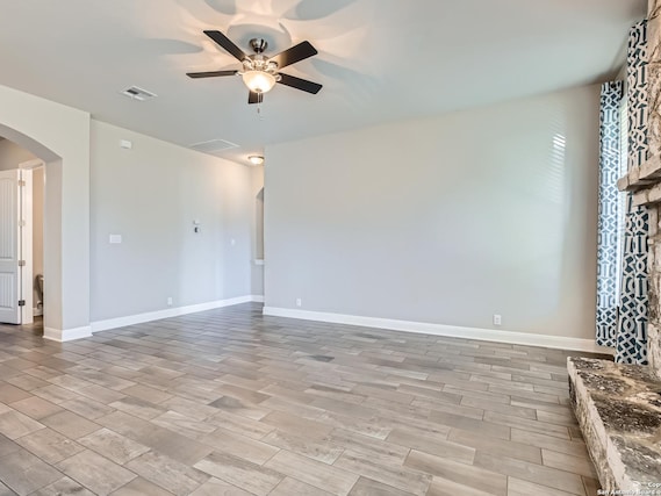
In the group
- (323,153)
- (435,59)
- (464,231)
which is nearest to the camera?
(435,59)

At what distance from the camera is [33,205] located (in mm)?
6002

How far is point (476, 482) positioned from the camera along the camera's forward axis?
185cm

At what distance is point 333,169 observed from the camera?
5767 millimetres

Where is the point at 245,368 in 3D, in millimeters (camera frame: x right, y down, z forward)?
(-853, 1211, 3524)

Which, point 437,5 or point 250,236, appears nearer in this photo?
point 437,5

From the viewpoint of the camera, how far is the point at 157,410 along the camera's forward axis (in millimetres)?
2630

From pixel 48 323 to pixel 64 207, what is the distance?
158 cm

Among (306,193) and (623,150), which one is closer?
(623,150)

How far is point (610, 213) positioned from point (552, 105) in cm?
147

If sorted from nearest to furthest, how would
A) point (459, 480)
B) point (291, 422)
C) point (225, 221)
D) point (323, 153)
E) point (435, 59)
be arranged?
point (459, 480)
point (291, 422)
point (435, 59)
point (323, 153)
point (225, 221)

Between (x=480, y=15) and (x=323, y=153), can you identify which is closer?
(x=480, y=15)

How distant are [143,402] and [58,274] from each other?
2.88 metres

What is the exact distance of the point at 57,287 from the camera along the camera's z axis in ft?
15.0

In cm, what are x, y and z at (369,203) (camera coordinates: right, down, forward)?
(60, -68, 544)

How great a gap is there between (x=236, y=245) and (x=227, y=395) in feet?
16.5

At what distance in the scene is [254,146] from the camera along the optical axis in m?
6.42

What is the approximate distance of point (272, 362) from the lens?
3.72 meters

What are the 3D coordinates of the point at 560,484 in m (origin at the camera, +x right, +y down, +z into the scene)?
(1.18, 1.21, 1.83)

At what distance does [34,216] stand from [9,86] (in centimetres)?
328

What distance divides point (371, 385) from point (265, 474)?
4.72 ft

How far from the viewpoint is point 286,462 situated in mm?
2008

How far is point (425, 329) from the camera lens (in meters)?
5.01
